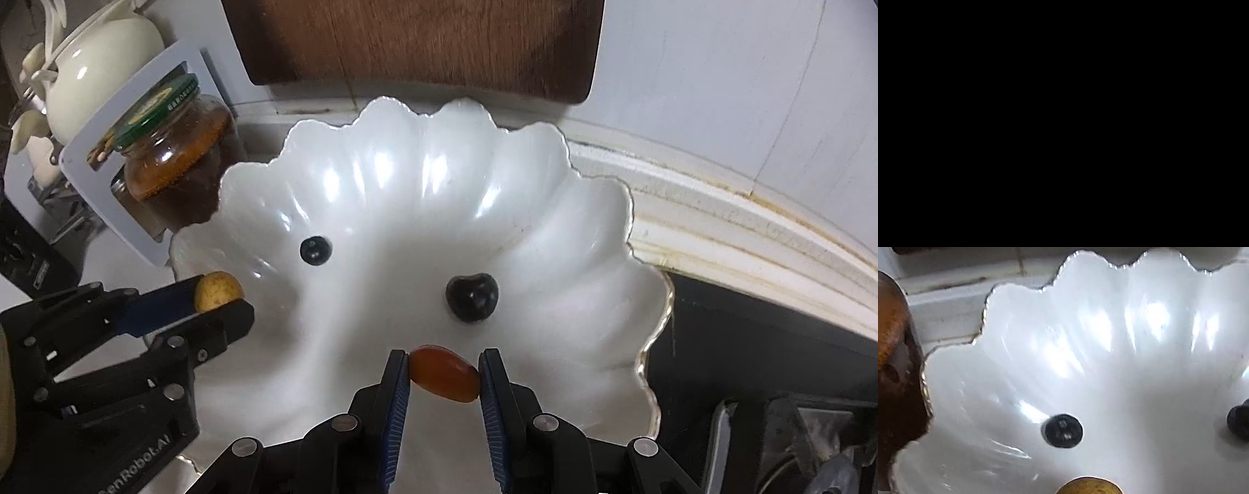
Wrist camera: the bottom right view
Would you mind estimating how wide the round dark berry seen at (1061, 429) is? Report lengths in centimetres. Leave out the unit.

2.5

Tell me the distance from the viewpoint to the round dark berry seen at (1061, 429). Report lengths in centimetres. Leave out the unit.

20.0

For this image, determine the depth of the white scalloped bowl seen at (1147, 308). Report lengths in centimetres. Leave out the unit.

23.4

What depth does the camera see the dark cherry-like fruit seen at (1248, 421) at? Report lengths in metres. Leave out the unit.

0.189

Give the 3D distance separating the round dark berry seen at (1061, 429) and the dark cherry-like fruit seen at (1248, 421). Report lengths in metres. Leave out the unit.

0.112

